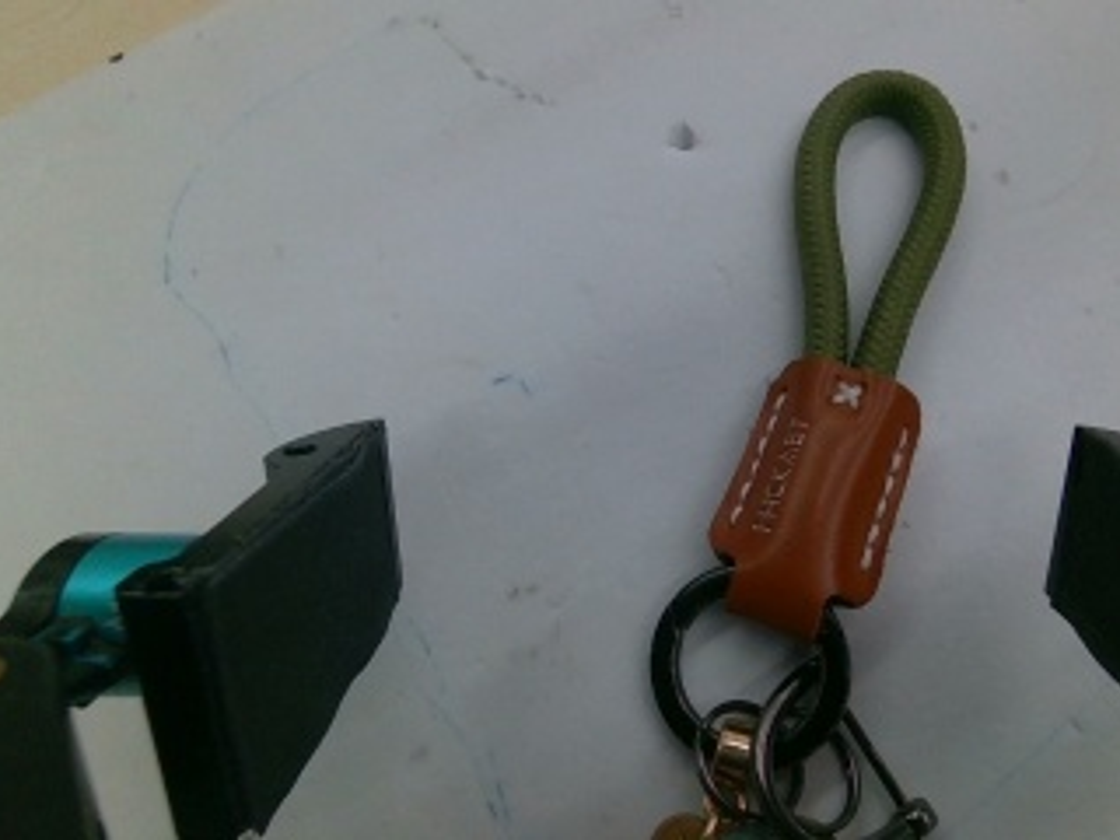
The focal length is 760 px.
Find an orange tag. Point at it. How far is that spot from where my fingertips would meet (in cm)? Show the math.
Where the fingertips would meet: at (712, 469), depth: about 11.4 cm
Orange tag: at (803, 519), depth: about 10.4 cm
Ahead = object depth - fingertip depth = 10.4 - 11.4 = -1.0 cm
Right of the fingertips: about 1.2 cm
Down from the fingertips: about 0.6 cm
Total distance = sqrt(ahead^2 + right^2 + down^2) = sqrt((-1.0)^2 + 1.2^2 + 0.6^2) = 1.7 cm
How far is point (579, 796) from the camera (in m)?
0.105
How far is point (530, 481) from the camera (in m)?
0.122
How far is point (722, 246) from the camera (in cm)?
13.6
